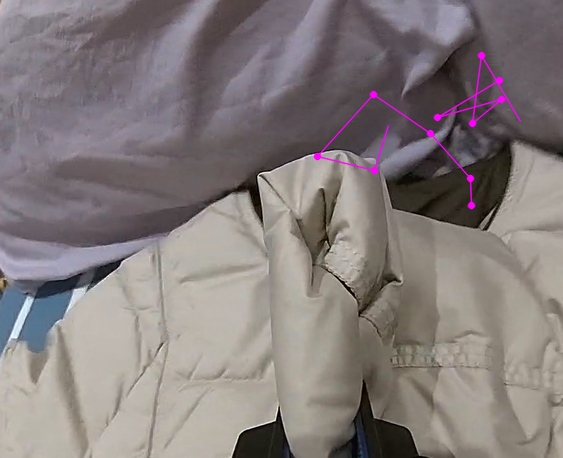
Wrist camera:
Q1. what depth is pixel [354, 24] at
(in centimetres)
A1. 23.2 cm

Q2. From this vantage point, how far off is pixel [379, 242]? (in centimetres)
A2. 11.3 cm

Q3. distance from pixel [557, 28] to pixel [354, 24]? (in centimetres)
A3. 13.1 cm

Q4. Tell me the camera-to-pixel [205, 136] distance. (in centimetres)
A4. 28.6 cm

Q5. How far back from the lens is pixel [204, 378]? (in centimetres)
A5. 25.4 cm

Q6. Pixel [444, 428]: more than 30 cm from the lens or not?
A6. Nope

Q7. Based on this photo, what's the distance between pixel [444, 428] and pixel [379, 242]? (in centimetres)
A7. 9.2 cm

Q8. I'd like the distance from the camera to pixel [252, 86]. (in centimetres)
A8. 26.0 cm

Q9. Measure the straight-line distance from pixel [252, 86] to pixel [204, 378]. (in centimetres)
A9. 20.7 cm

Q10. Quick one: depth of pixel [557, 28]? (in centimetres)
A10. 16.7 cm

